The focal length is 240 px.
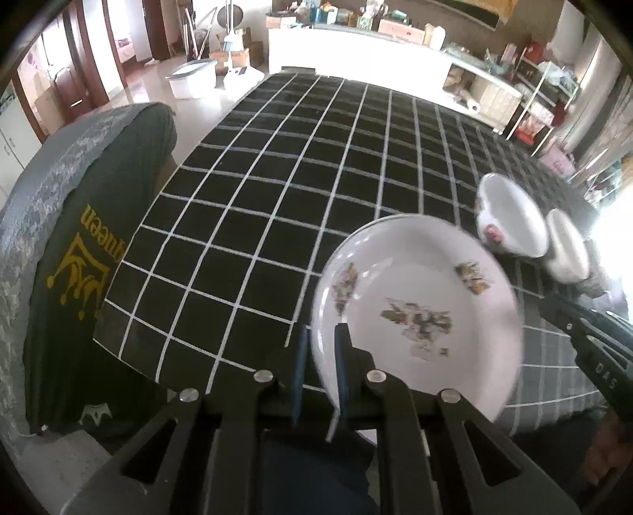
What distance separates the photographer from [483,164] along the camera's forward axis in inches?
12.56

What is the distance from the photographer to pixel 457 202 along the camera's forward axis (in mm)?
267

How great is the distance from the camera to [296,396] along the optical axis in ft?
0.227

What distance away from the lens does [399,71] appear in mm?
1095

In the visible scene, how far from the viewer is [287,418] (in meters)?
0.060

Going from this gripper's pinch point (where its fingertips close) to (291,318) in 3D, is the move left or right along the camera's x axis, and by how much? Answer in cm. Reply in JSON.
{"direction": "left", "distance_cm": 2.3}

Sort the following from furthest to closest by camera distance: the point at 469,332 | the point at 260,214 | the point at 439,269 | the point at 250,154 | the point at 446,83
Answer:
the point at 446,83
the point at 250,154
the point at 260,214
the point at 439,269
the point at 469,332

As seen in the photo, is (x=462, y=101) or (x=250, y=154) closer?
(x=250, y=154)

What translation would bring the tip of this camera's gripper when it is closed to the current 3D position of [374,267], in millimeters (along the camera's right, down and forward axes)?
(37, -33, 34)

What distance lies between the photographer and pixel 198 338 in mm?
176

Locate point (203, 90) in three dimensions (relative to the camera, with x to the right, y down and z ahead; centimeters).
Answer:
(-71.4, -106.0, 105.8)

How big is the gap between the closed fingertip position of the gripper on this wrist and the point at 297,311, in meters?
0.066

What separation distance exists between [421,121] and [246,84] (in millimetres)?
1338

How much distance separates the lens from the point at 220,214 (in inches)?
8.99

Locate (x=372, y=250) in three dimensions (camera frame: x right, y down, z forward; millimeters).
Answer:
(35, -10, 161)

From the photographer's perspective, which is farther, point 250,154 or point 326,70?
point 326,70

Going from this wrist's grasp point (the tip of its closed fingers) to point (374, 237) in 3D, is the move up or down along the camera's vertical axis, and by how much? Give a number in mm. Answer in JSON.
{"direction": "up", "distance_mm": 53}

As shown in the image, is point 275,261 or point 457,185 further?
point 457,185

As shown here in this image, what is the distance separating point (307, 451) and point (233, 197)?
24.7 centimetres

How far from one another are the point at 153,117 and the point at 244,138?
342mm

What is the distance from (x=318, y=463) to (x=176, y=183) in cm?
32.0

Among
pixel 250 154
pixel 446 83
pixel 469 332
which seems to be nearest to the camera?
pixel 469 332

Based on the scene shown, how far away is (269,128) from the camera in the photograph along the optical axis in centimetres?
29.6

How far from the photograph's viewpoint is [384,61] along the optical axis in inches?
41.33

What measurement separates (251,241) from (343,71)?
156.2cm

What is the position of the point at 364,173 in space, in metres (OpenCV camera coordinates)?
(0.052, -0.107, 0.268)

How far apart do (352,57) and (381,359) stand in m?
1.630
